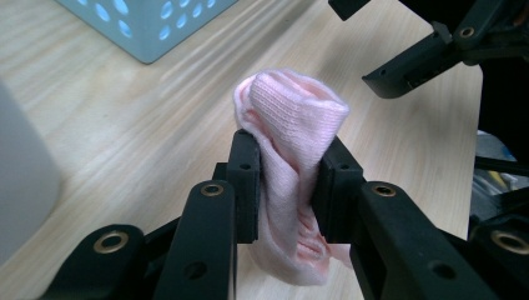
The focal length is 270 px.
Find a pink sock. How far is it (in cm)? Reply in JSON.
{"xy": [291, 111], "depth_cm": 8.5}
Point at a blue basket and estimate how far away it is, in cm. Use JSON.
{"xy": [146, 25], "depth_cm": 14.0}
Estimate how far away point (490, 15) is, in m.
0.114
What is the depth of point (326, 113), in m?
0.084
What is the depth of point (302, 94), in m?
0.088
